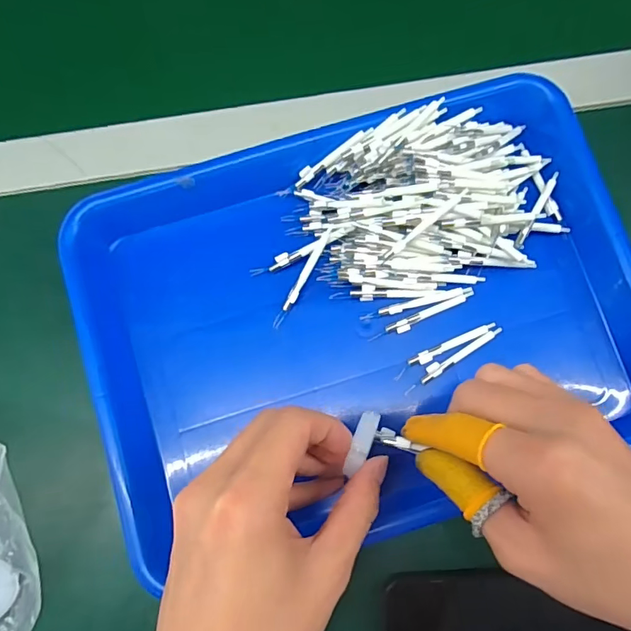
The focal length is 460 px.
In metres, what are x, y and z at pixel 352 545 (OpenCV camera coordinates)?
(0.017, 0.106, 0.200)

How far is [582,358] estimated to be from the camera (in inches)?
11.05

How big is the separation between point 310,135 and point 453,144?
8.8 centimetres

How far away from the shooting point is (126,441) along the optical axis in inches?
10.59

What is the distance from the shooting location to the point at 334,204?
0.977ft

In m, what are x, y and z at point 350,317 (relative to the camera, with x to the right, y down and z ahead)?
(0.023, 0.002, 0.293)

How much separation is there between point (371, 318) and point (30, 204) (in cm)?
27.1

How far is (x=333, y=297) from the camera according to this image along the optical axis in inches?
11.61

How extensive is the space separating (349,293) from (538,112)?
17.3 centimetres

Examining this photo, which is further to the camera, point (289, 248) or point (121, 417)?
point (289, 248)

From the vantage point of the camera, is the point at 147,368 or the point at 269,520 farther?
the point at 147,368

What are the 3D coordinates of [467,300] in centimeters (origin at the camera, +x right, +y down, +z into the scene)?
(9.8, -0.9, 28.9)

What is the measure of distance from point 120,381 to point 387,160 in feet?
0.678

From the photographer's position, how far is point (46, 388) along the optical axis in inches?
12.42

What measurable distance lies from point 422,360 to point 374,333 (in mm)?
34

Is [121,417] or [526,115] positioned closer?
[121,417]

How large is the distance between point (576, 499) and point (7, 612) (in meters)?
0.317

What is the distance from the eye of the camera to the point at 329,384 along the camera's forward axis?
0.928ft

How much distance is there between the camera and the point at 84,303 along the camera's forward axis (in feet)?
0.941

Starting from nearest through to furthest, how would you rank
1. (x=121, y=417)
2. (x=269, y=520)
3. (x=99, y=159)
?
(x=269, y=520) < (x=121, y=417) < (x=99, y=159)

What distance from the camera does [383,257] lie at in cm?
28.1

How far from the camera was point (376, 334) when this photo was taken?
0.946ft

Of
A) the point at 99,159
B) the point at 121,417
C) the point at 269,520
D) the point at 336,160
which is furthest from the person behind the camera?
the point at 99,159
